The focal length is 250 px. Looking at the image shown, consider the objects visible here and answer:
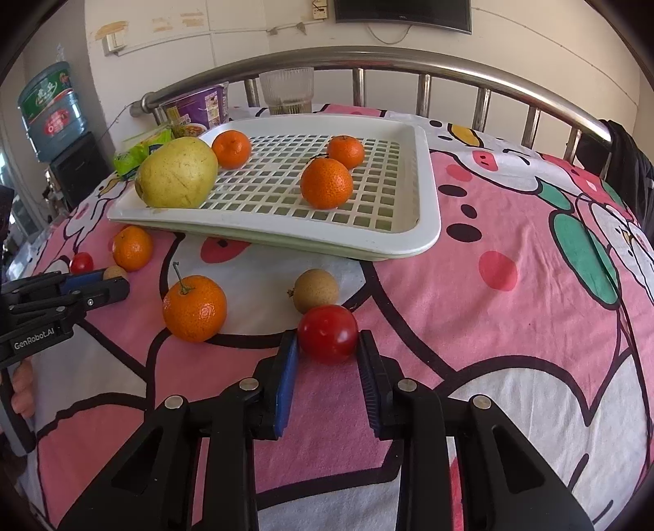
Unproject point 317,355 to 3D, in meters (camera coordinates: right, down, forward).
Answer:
(-0.003, 0.038, 0.113)

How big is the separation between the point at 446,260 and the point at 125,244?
251mm

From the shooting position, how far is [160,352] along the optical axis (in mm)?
129

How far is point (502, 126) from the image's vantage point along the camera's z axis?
1.270 ft

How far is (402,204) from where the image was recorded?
18.6cm

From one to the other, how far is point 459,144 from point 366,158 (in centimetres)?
19.4

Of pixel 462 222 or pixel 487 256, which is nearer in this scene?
pixel 487 256

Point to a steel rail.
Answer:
(368, 57)

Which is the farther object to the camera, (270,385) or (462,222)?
(462,222)

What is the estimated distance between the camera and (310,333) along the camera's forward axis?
0.113 meters

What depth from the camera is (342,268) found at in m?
0.164

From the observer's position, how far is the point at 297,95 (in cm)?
30.8

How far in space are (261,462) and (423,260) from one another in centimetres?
15.7

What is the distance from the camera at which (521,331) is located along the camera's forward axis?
0.122 meters

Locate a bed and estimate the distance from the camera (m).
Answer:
(511, 327), 0.125 m

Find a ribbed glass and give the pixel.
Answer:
[287, 91]

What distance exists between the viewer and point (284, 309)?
147 mm

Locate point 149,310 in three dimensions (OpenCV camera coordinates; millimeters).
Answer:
(-128, 27, 150)

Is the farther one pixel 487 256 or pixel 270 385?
pixel 487 256

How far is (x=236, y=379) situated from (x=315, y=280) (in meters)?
0.069

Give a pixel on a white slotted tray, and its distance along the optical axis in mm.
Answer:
(425, 196), 154 mm
